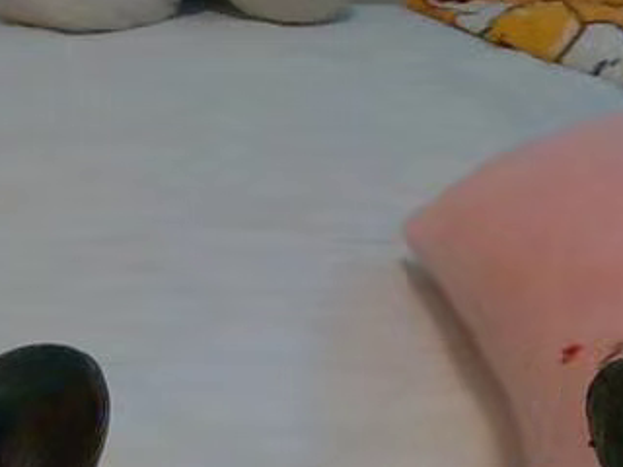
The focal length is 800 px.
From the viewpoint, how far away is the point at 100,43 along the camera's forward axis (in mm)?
959

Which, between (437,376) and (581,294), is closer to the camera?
(581,294)

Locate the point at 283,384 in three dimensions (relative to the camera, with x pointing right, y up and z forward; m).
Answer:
(-0.014, -0.077, 0.402)

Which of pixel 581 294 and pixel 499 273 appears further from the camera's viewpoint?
pixel 499 273

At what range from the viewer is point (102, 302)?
1.517 ft

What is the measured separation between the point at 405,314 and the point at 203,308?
0.119 metres

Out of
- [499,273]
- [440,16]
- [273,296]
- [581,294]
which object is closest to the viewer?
[581,294]

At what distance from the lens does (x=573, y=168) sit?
1.236ft

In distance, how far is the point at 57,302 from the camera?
45.9 cm

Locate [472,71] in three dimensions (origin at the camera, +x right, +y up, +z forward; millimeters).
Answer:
(184, 184, 947)

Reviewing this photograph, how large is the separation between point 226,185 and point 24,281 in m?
0.194

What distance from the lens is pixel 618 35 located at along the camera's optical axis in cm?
95.3

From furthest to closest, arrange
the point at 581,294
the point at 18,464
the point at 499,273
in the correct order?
the point at 499,273
the point at 581,294
the point at 18,464

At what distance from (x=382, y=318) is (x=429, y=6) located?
2.705 ft

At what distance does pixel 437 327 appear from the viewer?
46.0cm

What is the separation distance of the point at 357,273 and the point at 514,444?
17.3 centimetres

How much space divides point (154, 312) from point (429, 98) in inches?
19.18

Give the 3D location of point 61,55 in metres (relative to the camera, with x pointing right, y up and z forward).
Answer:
(-0.280, 0.198, 0.910)

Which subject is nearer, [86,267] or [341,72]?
[86,267]

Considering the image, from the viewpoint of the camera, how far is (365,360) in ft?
1.403

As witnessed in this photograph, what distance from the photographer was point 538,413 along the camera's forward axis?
29.9cm

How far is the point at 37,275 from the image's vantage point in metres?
0.486

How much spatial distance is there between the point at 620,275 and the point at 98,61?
727mm
